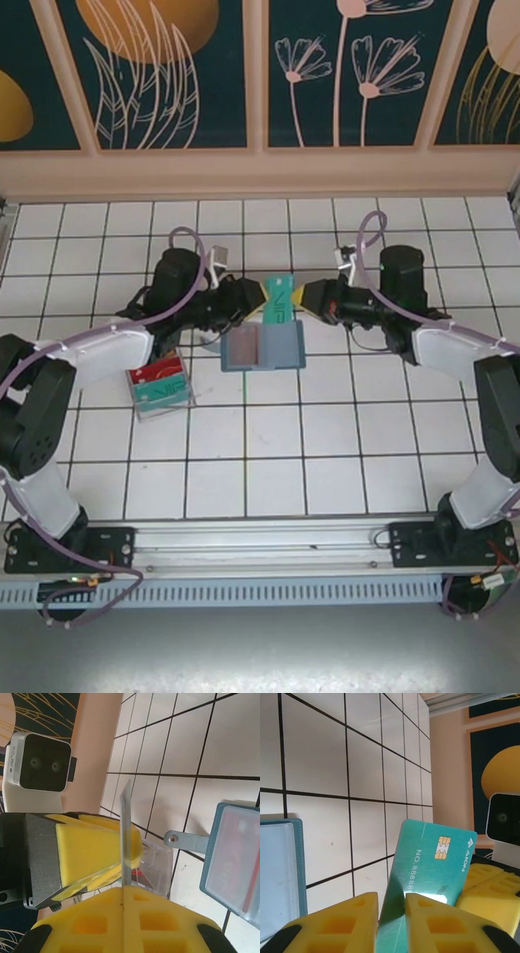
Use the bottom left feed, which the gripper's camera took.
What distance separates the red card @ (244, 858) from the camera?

21.9 centimeters

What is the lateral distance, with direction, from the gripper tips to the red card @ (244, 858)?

Right: 11.6 centimeters

